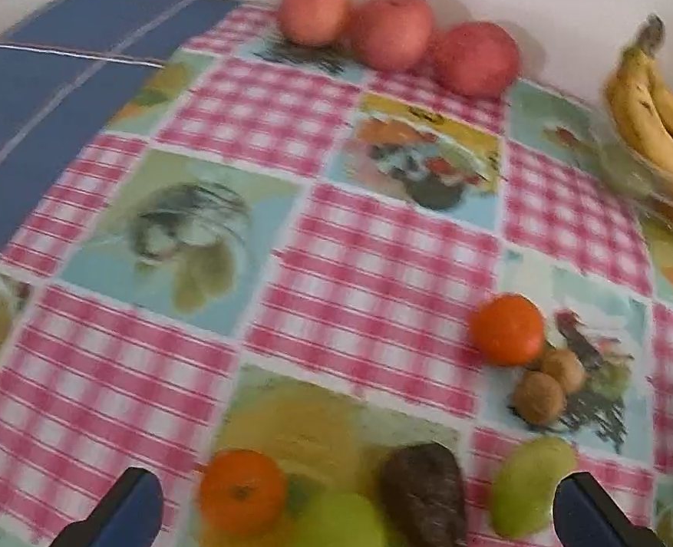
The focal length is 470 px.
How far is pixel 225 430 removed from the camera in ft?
0.67

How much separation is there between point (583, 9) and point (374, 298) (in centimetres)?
37.2

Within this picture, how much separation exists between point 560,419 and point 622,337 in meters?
0.08

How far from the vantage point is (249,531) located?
0.16m

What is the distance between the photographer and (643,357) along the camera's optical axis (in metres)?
0.26

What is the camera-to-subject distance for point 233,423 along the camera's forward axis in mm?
205

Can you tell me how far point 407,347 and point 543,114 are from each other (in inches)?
11.74

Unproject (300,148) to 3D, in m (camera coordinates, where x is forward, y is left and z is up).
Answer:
(0.312, 0.024, 0.085)

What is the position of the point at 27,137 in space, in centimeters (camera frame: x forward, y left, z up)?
(30.3, 24.2, 11.5)

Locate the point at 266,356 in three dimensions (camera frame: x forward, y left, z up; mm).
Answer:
(227, 34, -40)

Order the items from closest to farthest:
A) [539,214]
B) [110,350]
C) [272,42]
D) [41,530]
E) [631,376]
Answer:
[41,530]
[110,350]
[631,376]
[539,214]
[272,42]

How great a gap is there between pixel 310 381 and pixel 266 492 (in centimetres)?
6.6

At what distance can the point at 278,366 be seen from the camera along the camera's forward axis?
0.22 meters

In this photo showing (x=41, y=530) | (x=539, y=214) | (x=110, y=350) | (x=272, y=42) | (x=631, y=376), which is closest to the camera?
(x=41, y=530)

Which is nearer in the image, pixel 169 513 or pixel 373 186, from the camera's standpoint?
pixel 169 513

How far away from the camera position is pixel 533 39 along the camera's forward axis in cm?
40.9

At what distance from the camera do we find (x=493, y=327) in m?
0.23

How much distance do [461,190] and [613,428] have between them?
0.592 ft

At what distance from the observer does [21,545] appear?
0.15m

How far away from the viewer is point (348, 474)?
0.650ft

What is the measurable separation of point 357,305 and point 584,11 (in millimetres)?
381

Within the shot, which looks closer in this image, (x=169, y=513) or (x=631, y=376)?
(x=169, y=513)

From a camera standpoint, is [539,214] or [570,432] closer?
[570,432]
